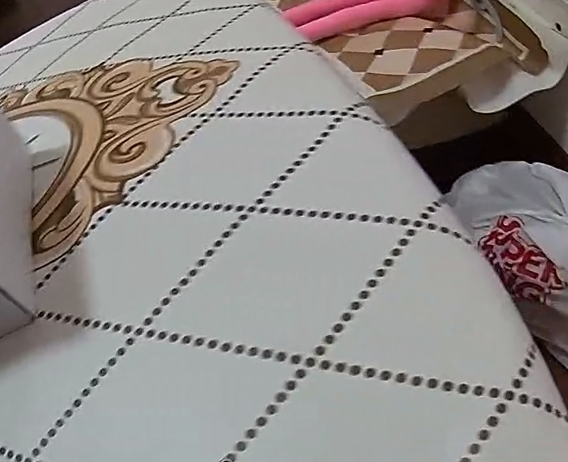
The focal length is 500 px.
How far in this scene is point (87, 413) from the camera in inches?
6.03

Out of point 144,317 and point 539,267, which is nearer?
point 144,317

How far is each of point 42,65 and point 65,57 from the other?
21 mm

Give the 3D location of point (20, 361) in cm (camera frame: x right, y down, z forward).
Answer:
(-10.5, 4.7, 17.2)

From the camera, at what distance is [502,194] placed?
58.3 cm

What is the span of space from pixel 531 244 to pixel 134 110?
390 mm

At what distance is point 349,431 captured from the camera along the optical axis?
136 millimetres

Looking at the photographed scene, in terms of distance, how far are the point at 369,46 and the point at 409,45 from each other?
0.179 ft

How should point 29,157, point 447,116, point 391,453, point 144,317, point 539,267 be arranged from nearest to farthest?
1. point 391,453
2. point 144,317
3. point 29,157
4. point 539,267
5. point 447,116

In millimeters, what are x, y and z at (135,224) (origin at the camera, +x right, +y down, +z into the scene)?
(-62, -4, 202)

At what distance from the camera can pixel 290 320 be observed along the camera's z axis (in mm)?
161

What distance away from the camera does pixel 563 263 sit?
0.44 metres

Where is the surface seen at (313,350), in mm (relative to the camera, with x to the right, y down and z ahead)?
(9, 38, 154)

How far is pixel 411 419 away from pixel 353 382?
0.02 m

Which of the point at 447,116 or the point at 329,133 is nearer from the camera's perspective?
the point at 329,133

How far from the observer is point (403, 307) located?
0.16 metres

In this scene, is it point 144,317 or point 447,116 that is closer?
point 144,317

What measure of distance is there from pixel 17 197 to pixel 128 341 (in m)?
0.10

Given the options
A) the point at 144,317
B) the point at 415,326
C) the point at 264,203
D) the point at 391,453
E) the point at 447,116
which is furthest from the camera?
the point at 447,116

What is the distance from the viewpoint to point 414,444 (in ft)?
0.43

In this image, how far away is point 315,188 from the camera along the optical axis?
0.638ft

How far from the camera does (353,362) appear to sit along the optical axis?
0.488 ft
